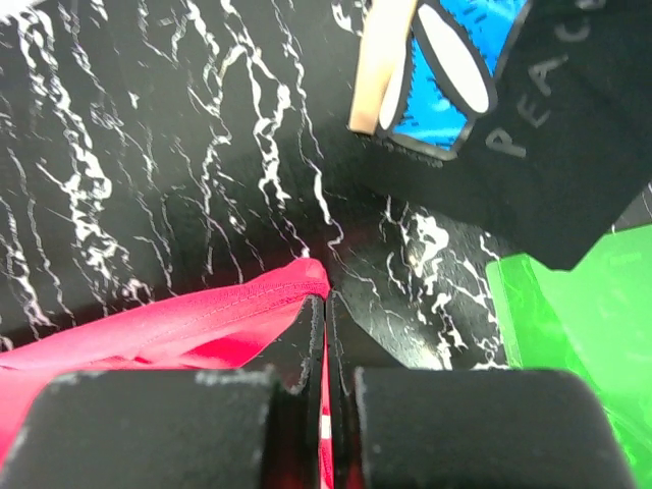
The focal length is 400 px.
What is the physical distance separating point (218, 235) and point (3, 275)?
268 millimetres

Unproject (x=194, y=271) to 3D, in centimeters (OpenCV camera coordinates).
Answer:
(-14.1, 2.3, 41.4)

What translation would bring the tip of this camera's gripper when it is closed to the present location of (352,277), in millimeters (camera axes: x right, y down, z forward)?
(24, 8, 239)

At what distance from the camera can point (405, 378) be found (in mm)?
34

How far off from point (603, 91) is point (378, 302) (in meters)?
0.243

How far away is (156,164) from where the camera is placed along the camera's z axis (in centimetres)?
41.0

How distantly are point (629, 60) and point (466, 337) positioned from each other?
25.0 centimetres

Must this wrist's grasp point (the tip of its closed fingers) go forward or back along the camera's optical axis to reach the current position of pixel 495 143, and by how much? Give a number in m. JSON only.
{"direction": "forward", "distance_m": 0.139}

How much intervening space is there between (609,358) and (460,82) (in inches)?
11.07

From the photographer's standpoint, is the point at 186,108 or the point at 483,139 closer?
the point at 483,139

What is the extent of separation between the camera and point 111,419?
1.26 inches

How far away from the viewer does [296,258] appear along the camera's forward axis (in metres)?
0.395

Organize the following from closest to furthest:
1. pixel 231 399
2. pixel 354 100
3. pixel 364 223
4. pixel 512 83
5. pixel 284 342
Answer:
pixel 231 399, pixel 284 342, pixel 512 83, pixel 354 100, pixel 364 223

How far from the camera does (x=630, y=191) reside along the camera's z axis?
0.947 ft

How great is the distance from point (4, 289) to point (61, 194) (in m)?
0.136

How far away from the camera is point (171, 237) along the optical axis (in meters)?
0.415

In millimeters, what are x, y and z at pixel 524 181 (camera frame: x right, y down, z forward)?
(144, -50, 294)

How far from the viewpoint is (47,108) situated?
0.424m

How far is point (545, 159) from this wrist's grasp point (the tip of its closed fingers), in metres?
0.228

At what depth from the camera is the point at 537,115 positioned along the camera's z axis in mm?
284

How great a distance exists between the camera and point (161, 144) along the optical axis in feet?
1.337

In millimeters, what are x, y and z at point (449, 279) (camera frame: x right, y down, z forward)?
(112, 29, 375)

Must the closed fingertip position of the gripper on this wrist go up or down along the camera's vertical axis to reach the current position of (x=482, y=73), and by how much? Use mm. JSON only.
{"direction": "up", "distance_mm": 145}

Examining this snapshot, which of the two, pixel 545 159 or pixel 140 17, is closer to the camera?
pixel 545 159

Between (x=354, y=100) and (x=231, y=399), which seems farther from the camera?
(x=354, y=100)

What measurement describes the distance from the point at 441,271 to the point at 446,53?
0.612ft

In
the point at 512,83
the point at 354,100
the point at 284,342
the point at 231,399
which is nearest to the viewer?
the point at 231,399
